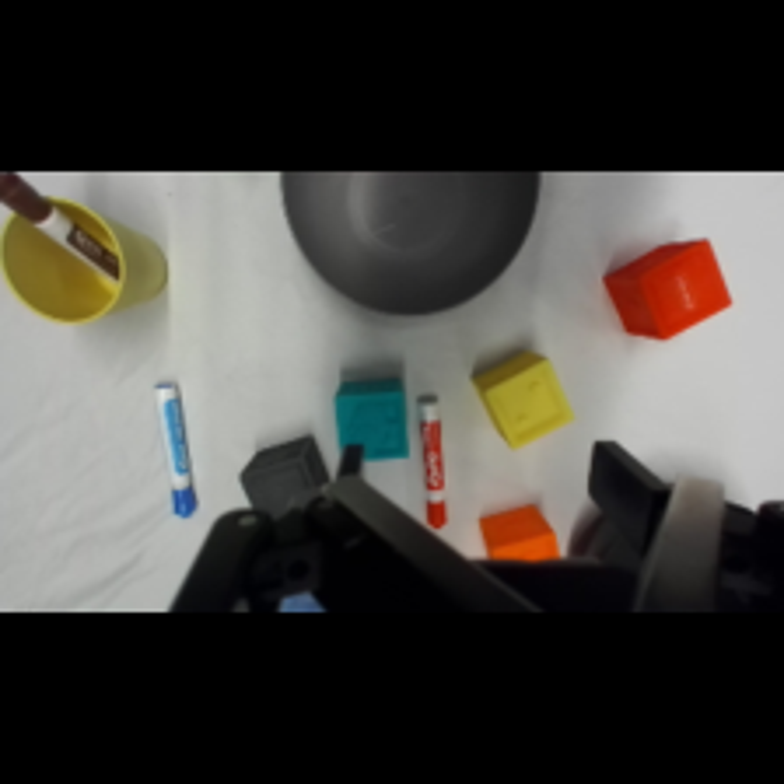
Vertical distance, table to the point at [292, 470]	54 millimeters.
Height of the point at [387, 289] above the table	32 millimeters.
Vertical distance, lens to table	376 millimeters.
